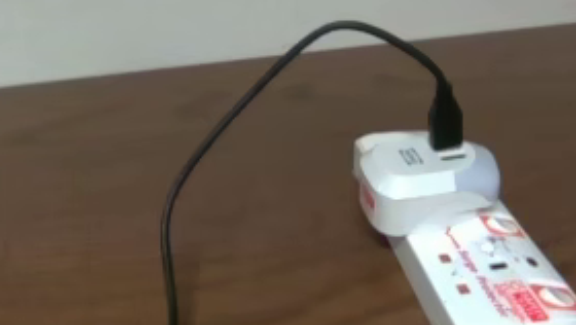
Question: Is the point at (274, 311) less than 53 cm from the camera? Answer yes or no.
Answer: Yes

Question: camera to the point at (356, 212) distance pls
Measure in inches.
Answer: 16.1

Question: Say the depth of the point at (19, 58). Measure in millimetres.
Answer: 581

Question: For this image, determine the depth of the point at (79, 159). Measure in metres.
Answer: 0.476

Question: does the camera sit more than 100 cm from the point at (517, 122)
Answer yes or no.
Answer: No

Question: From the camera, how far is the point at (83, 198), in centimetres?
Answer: 43.3

